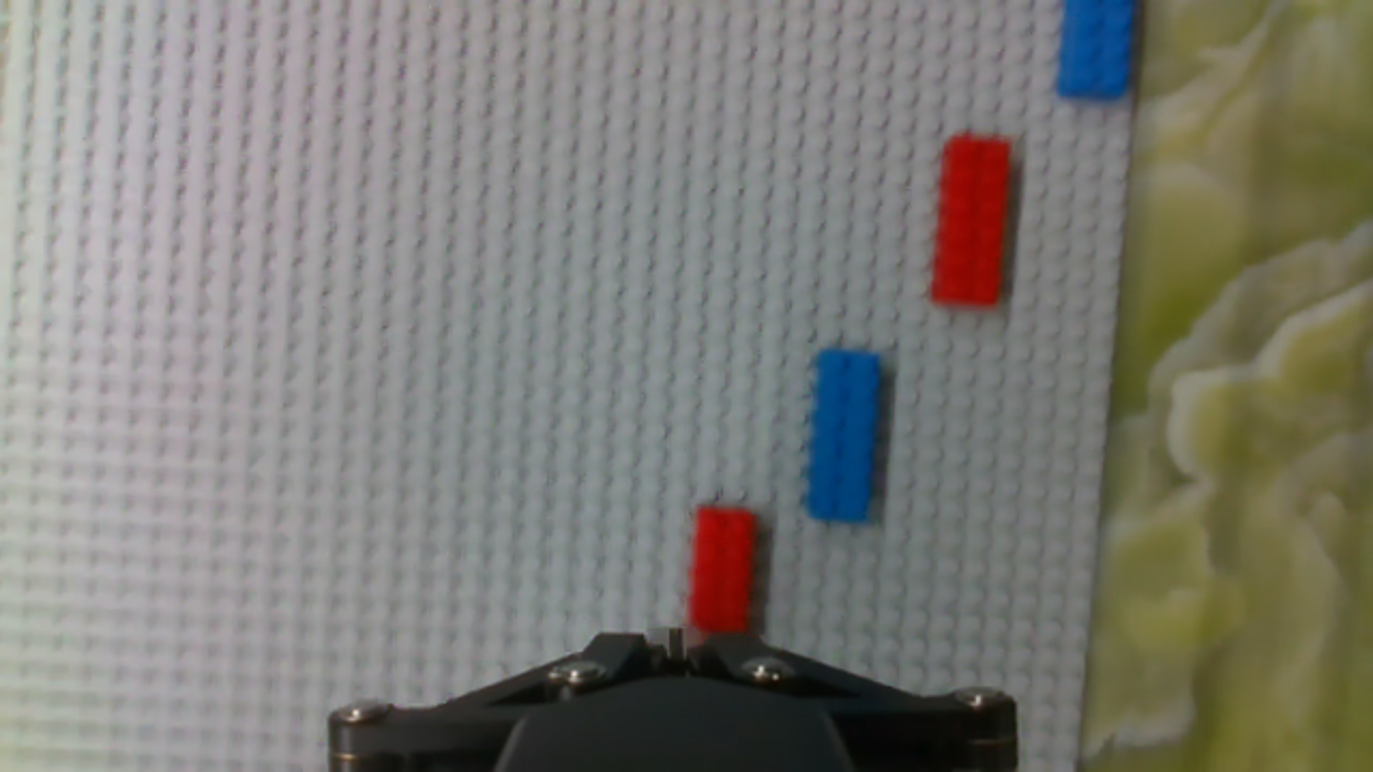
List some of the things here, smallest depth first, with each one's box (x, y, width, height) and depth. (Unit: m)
- gray lego baseplate: [0, 0, 1131, 770]; 0.266 m
- red lego brick: [689, 506, 68, 127]; 0.267 m
- blue lego brick: [807, 350, 73, 173]; 0.269 m
- red lego brick: [931, 135, 82, 172]; 0.270 m

